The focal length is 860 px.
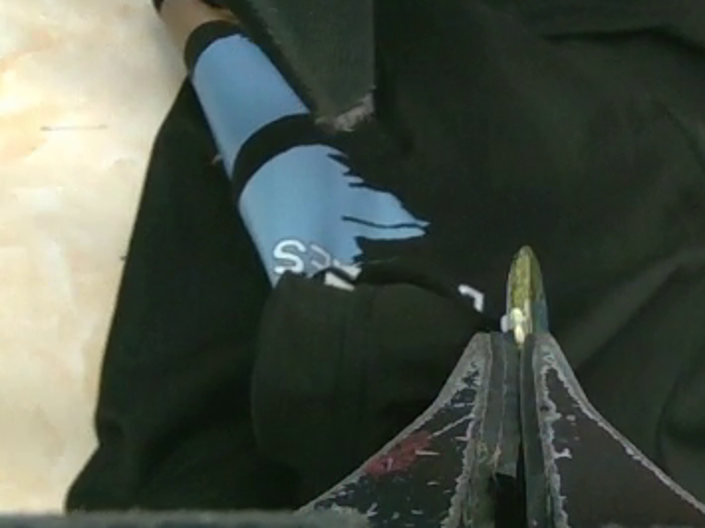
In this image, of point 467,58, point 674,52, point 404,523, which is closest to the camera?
point 404,523

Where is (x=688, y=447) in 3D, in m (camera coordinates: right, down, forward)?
(0.117, 0.065, 0.286)

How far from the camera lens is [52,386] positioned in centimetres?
25.7

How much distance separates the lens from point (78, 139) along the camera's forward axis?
30.0 cm

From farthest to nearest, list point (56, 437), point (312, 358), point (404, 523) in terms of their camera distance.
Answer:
point (56, 437), point (312, 358), point (404, 523)

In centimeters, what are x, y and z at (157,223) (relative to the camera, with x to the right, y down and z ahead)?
(-5.9, -1.3, 28.8)

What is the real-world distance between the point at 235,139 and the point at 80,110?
53 millimetres

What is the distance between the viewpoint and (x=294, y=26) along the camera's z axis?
0.500 ft

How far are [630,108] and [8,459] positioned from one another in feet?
0.845

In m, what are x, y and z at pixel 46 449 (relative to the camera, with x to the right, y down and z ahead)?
(-0.078, 0.048, 0.248)

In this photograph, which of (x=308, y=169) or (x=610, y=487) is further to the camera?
(x=308, y=169)

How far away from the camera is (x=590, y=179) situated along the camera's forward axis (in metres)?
0.331

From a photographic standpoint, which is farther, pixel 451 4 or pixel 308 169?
pixel 451 4

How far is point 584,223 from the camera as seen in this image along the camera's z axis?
328 millimetres

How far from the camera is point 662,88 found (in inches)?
15.54

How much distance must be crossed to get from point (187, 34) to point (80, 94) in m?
0.042

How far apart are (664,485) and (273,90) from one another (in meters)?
0.237

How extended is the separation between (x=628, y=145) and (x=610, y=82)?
0.043 meters

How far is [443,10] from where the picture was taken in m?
0.372

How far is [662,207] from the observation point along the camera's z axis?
321 mm

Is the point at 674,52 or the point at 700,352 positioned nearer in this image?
the point at 700,352

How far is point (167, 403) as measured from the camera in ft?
0.828

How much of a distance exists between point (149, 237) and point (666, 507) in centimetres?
22.8
